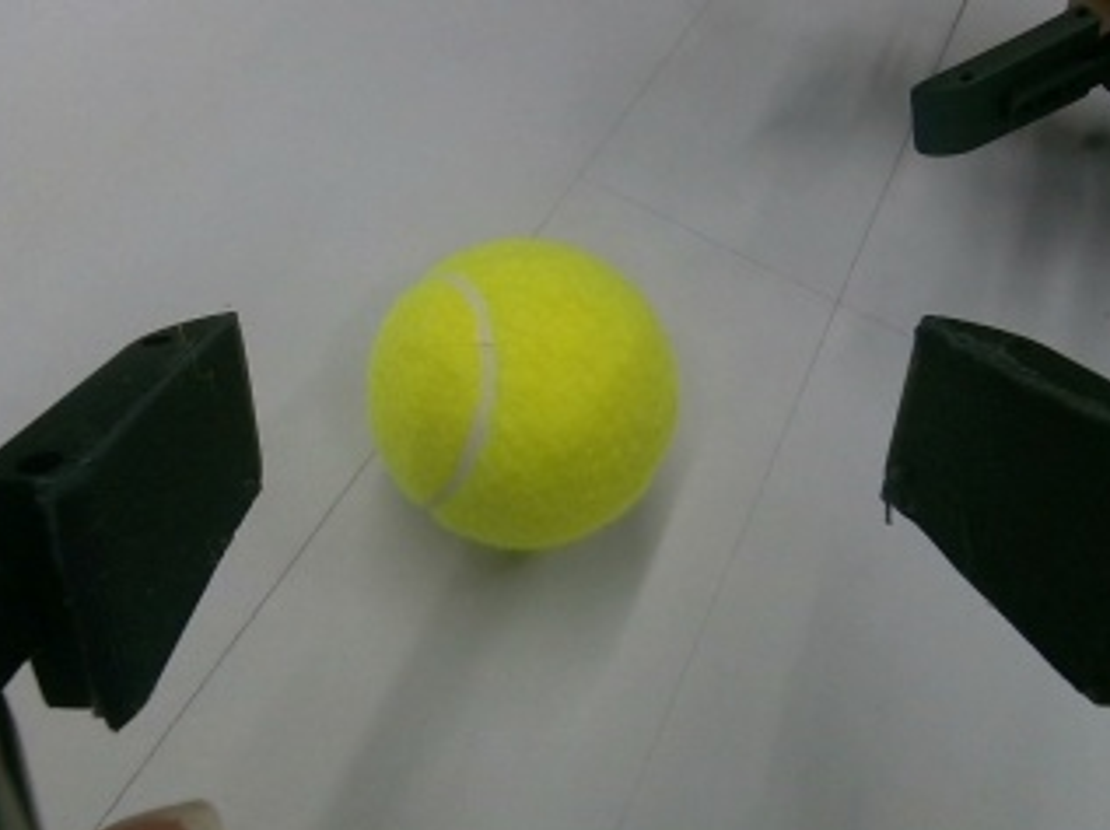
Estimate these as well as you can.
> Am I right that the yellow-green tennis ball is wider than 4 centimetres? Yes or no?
Yes
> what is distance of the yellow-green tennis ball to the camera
Roughly 13.9 centimetres from the viewpoint.
